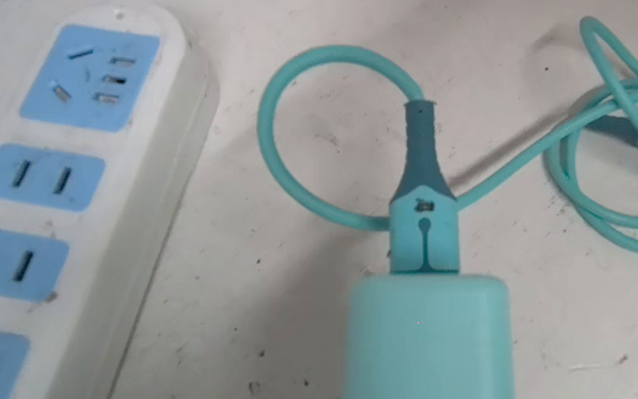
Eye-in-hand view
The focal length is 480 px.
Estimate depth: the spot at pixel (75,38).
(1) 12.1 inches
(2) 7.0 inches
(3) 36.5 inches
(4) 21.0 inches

(2)

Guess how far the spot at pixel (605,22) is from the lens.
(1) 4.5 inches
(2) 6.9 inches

(2)

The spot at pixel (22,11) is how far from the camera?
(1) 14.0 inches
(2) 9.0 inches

(2)

